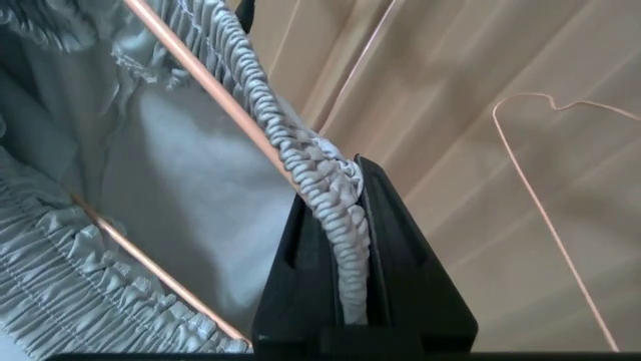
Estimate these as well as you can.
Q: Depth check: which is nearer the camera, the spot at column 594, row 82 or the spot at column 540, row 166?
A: The spot at column 594, row 82 is nearer the lens.
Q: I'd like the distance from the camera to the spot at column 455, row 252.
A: It's roughly 25.1 inches from the lens.
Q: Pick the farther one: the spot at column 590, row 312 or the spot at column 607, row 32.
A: The spot at column 590, row 312 is farther.
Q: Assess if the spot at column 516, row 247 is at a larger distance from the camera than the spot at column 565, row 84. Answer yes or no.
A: yes
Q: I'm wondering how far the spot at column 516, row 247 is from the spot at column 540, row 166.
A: 5.9 inches or so.
